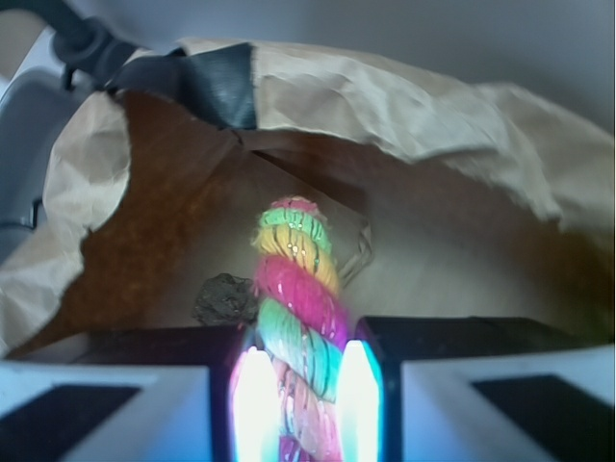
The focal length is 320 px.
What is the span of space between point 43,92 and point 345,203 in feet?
0.867

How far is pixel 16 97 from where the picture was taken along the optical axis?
9.60 inches

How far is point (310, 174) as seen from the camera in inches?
8.17

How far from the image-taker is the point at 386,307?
0.613 feet

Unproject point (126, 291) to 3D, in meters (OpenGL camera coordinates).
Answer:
(-0.106, -0.036, -0.200)

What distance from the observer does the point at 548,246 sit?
18.6 centimetres

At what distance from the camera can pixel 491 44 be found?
21.1 centimetres

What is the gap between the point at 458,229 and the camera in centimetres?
19.2

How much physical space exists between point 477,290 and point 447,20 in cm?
19.1

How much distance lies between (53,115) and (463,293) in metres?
0.333

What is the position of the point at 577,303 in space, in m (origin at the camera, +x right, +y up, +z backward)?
(0.173, -0.042, -0.177)

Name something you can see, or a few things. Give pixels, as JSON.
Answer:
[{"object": "crumpled brown paper bag", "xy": [462, 115]}]

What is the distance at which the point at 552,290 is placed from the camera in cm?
18.0

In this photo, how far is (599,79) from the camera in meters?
0.197

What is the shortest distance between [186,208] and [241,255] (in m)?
0.048
